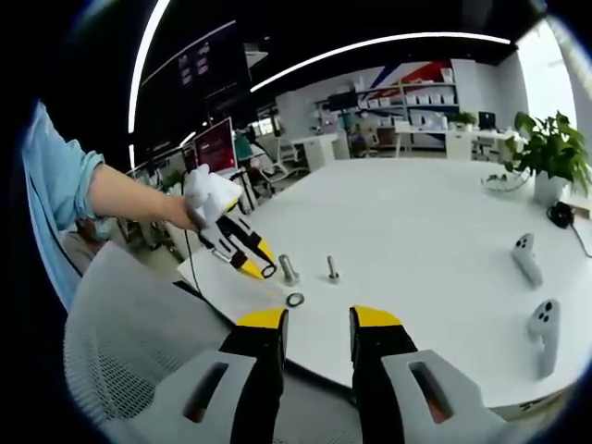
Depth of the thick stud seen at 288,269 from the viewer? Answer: Roughly 374 mm
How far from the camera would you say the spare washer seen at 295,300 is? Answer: Roughly 348 mm
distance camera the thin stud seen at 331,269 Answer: Roughly 354 mm
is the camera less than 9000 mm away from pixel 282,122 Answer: Yes
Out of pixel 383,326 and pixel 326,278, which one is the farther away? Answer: Pixel 326,278
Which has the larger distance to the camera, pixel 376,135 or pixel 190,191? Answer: Pixel 376,135
